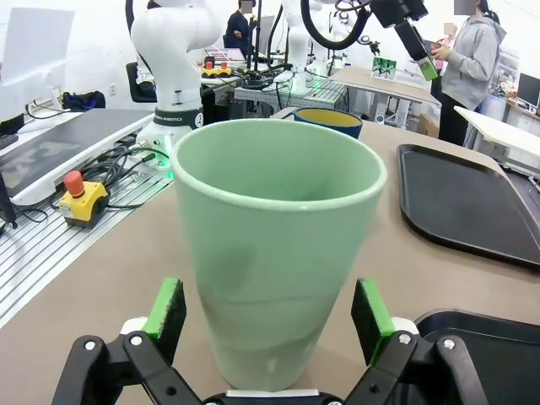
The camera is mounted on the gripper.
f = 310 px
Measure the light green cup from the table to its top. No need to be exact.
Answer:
Its top is 159 millimeters up.
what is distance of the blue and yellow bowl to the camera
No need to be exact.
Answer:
I'd estimate 348 millimeters.
